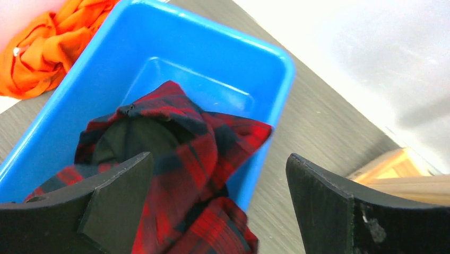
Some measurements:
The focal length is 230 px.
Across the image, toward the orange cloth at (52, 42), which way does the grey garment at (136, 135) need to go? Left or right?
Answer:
left
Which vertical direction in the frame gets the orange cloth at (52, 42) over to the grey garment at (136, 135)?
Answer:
down
